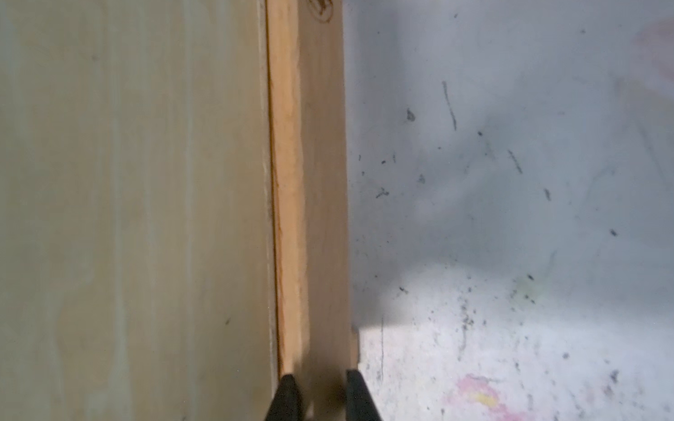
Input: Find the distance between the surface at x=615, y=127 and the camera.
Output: 11 centimeters
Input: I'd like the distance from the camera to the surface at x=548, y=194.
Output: 12 centimeters
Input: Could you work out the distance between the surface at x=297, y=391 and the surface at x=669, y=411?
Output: 13 centimeters
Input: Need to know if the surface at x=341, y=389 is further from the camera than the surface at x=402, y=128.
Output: No
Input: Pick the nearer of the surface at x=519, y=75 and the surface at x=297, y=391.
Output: The surface at x=297, y=391
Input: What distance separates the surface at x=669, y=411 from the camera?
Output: 11 centimeters
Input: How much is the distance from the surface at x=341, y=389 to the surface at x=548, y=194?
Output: 10 centimeters
